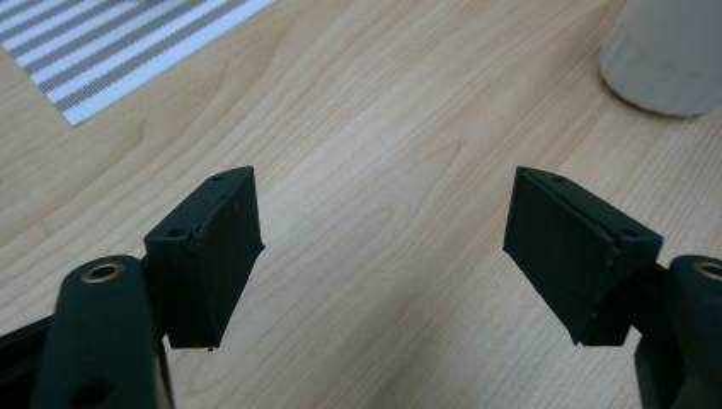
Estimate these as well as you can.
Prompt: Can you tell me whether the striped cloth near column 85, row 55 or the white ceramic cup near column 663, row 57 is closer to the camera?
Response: It looks like the white ceramic cup is nearer.

